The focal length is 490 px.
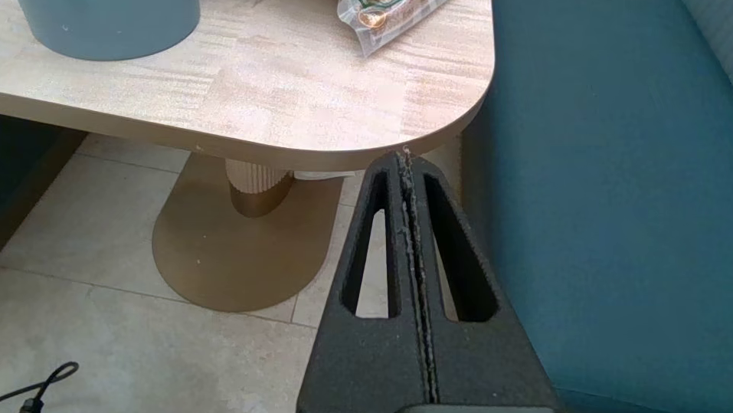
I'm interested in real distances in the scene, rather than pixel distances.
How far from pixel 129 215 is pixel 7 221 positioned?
219 millimetres

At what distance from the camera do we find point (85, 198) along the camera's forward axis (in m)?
1.051

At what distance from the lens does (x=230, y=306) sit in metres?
0.938

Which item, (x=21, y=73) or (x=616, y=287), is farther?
(x=616, y=287)

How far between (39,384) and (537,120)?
95.0cm

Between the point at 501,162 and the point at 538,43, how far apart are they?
0.335 meters

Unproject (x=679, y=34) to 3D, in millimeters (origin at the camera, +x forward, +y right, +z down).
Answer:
(1024, 661, -362)

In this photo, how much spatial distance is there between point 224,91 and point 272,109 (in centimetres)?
3.6

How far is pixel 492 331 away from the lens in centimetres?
7.9

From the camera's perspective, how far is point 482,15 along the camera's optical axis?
423 millimetres

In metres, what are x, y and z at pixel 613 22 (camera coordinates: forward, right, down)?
(1.024, 0.521, -0.388)

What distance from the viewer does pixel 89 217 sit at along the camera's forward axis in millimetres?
1023

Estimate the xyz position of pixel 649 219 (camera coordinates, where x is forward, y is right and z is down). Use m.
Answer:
(0.703, 0.405, 0.019)

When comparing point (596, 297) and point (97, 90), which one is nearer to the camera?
point (97, 90)

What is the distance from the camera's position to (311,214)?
1083 mm

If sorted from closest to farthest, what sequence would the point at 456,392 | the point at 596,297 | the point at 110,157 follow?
the point at 456,392 → the point at 596,297 → the point at 110,157

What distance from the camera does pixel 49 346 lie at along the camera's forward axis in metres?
0.860

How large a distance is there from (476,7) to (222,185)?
0.809 m

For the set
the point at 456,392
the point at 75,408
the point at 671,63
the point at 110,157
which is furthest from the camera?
the point at 110,157

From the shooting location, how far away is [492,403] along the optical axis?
0.068 metres

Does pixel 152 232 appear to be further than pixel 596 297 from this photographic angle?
Yes

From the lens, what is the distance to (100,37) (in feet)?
1.017

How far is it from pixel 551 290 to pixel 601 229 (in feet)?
0.454
